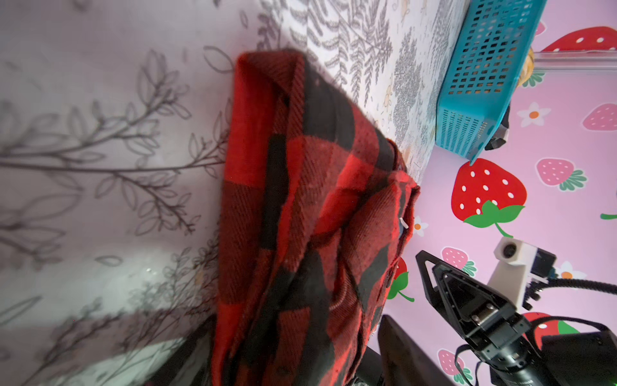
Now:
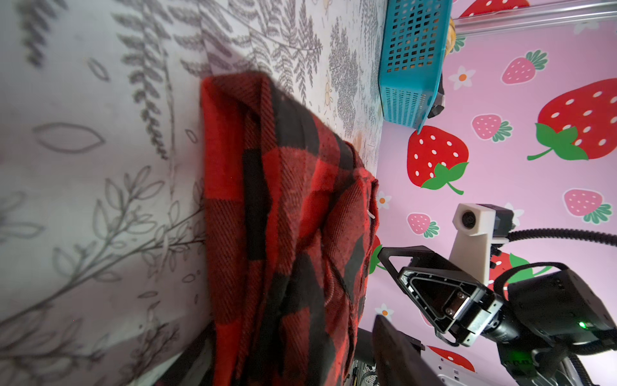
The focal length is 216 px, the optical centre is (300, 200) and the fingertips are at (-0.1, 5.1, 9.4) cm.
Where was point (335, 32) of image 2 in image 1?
[407, 40]
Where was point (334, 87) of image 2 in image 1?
[395, 91]
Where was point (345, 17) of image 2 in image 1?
[418, 29]
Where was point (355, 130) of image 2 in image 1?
[405, 142]
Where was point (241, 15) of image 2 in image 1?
[336, 4]
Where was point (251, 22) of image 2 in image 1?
[342, 12]
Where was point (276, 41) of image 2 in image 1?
[356, 33]
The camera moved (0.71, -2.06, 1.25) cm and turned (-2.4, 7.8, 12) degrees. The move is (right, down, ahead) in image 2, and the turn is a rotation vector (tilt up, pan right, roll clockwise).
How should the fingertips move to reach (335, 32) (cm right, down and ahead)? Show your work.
Same point in image 1: (407, 40)
Lens distortion: small
Without the rotation = (407, 40) rotated by (2.4, -7.8, -12) degrees = (340, 18)
Disparity in y = 18 − 32 = -14 px
Pixels from centre = 18 − 200 = -182 px
Depth = (focal length × move down − pixels from centre × move ahead) / disparity = (216 × (-2.06) − (-182) × 1.25) / (-14) = (-444.96 − (-227.5)) / (-14) = -217.46 / (-14) = 15.5 cm
Right of the camera ≈ 2.6 cm
Down from the camera ≈ -11.4 cm
Offset = (right, down, depth) − fingertips = (2.6, -11.4, 15.5) − (-0.1, 5.1, 9.4) = (2.7, -16.5, 6.1) cm
Between the fingers? no
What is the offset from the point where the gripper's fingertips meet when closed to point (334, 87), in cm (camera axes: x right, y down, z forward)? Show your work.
Same point in image 1: (395, 91)
Lens distortion: small
Without the rotation = (395, 91) rotated by (2.4, -7.8, -12) degrees = (339, 70)
Disparity in y = 70 − 87 = -17 px
Pixels from centre = 70 − 200 = -130 px
Depth = (focal length × move down − pixels from centre × move ahead) / disparity = (216 × (-2.06) − (-130) × 1.25) / (-17) = (-444.96 − (-162.5)) / (-17) = -282.46 / (-17) = 16.6 cm
Right of the camera ≈ 2.6 cm
Down from the camera ≈ -8.2 cm
Offset = (right, down, depth) − fingertips = (2.6, -8.2, 16.6) − (-0.1, 5.1, 9.4) = (2.7, -13.3, 7.2) cm
Between the fingers? no
